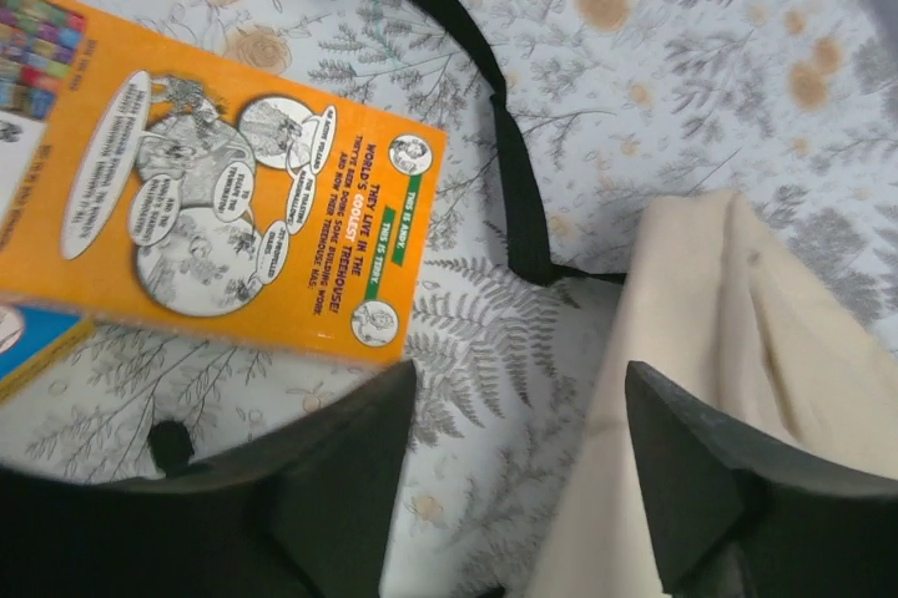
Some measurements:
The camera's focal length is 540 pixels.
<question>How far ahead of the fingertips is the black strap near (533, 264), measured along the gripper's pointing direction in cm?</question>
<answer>14.5 cm</answer>
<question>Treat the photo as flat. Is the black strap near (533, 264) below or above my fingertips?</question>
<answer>Above</answer>
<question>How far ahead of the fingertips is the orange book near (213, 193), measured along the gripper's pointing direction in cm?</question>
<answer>11.4 cm</answer>
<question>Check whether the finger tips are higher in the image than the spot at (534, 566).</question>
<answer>Yes</answer>
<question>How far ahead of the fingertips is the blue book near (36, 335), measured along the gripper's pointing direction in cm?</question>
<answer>4.9 cm</answer>
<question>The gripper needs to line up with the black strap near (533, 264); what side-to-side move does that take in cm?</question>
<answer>Right: 0.8 cm</answer>
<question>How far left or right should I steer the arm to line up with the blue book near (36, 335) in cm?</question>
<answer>Left: 19.9 cm</answer>
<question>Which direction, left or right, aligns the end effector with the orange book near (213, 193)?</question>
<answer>Left</answer>
